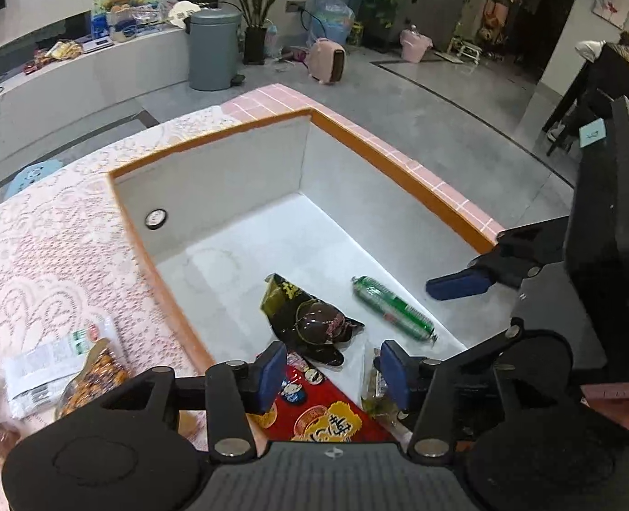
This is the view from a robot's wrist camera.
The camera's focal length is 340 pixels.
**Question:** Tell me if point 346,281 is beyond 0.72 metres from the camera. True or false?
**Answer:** False

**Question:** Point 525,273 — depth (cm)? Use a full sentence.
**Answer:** In this image, the depth of point 525,273 is roughly 14.8 centimetres.

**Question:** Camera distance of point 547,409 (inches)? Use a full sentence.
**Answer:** Relative to the camera, point 547,409 sits at a depth of 2.3 inches.

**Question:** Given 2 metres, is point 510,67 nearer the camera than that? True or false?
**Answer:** False

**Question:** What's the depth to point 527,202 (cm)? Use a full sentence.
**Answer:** Point 527,202 is at a depth of 124.5 centimetres.

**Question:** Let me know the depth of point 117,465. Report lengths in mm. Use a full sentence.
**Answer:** The estimated depth of point 117,465 from the camera is 47 millimetres.

